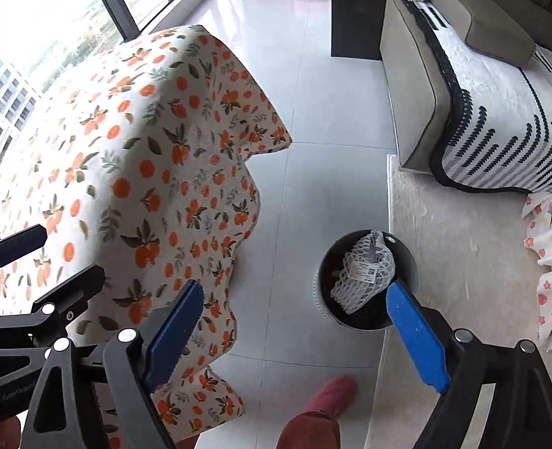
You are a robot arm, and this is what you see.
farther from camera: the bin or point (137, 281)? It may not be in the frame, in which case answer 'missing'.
The bin.
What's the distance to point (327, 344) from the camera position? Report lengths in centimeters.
71.2 cm.
